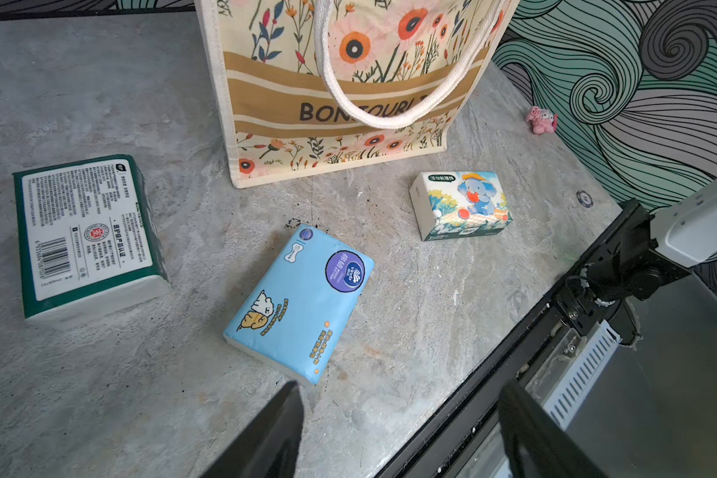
(1) The elephant-print tissue pack at (460,206), left or right of the fingertips, and how much?
Solution: right by 3.4 inches
(2) In gripper-forward terms, how far away is the bag at (399,29) from the tips?
Solution: roughly 10.5 inches
(3) In the wrist view, how should the gripper be shifted to sit in line with the bag at (399,29)?
Solution: left by 0.1 inches / up by 4.5 inches
(4) Along the approach direction, how far is the elephant-print tissue pack at (460,206) past the fingertips?
Solution: roughly 13.1 inches
